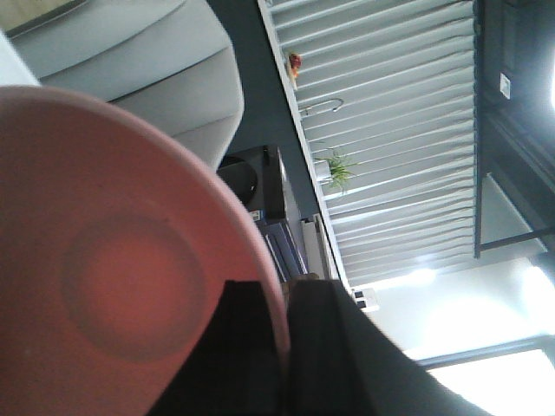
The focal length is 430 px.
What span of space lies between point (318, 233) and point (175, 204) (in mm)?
2081

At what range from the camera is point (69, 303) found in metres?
0.177

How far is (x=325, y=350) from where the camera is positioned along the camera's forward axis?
90 mm

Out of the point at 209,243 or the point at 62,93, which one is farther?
the point at 209,243

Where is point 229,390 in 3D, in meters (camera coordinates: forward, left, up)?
(0.077, 0.008, -0.035)

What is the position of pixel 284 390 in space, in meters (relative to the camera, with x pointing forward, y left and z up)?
(0.085, -0.002, -0.038)

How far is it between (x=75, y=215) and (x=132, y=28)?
32.26 inches

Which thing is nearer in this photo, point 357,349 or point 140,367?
point 357,349

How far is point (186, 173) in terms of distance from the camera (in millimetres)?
132

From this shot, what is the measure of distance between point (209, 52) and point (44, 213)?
3.042ft

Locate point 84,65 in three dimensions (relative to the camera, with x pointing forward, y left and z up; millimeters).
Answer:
(911, 402, 281)

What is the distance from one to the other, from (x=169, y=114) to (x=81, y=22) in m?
0.289

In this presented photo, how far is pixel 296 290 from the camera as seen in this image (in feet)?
0.367

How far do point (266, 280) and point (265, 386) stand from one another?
0.029m

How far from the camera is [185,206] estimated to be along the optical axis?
148mm

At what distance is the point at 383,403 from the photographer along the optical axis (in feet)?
0.224

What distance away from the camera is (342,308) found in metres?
0.100

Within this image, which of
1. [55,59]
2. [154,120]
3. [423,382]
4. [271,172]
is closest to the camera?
[423,382]

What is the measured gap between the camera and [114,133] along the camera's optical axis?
0.411ft

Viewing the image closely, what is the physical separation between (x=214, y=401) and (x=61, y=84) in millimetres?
1004

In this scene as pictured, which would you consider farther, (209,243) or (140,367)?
(140,367)

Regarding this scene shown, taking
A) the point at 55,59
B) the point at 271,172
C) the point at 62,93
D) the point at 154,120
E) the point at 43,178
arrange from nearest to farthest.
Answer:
the point at 62,93, the point at 43,178, the point at 55,59, the point at 154,120, the point at 271,172

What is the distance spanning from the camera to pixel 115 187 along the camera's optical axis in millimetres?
153
